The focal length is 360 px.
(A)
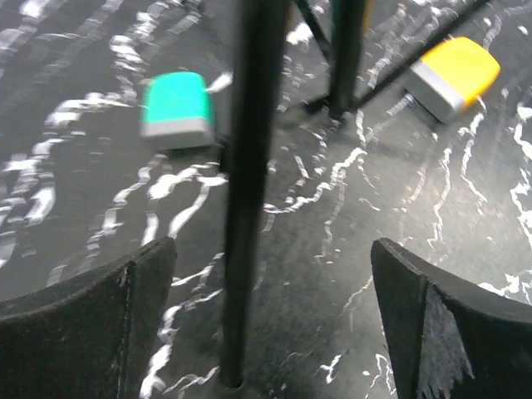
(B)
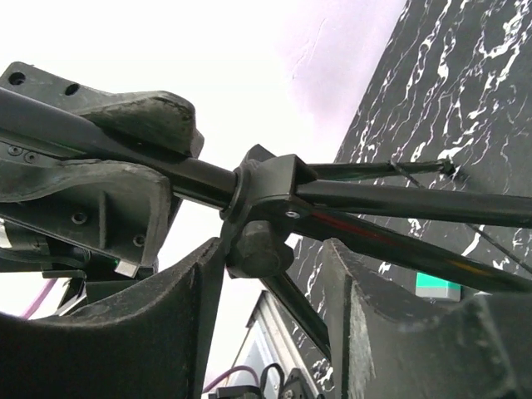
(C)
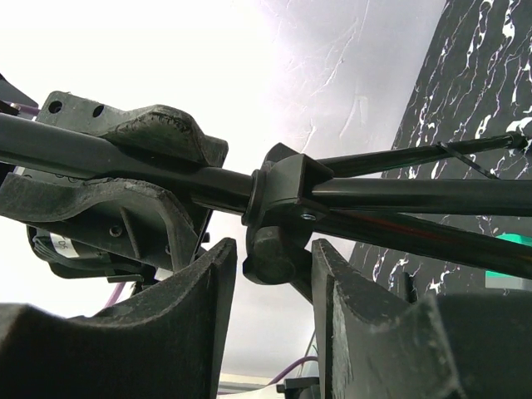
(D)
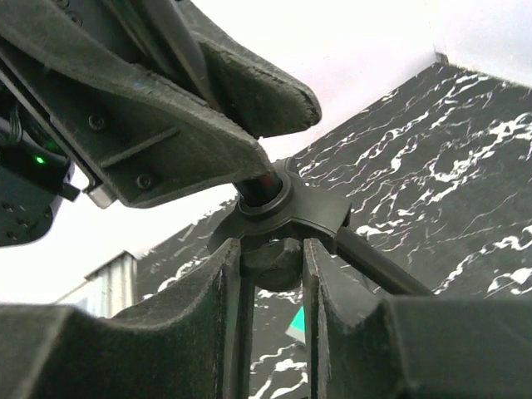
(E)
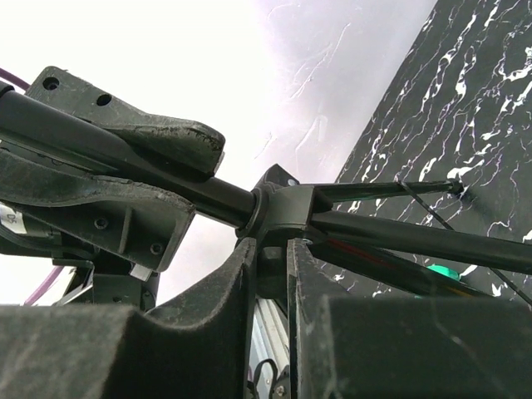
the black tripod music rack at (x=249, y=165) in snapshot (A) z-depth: 9.6 cm
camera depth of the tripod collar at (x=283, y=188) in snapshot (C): 13.9 cm
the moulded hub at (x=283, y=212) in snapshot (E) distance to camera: 15.7 cm
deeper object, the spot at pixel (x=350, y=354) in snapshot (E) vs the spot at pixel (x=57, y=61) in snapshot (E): The spot at pixel (x=57, y=61) in snapshot (E)
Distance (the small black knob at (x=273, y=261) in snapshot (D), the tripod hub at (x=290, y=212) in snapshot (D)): 2.3 cm
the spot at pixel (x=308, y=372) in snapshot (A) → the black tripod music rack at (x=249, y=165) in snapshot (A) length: 15.4 cm
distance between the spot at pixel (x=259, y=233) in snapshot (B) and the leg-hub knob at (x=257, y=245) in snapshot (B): 0.5 cm
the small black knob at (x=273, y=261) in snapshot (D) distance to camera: 13.8 cm
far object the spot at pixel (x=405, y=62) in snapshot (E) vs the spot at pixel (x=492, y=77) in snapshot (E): The spot at pixel (x=405, y=62) in snapshot (E)
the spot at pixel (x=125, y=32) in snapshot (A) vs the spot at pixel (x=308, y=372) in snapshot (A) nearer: The spot at pixel (x=308, y=372) in snapshot (A)
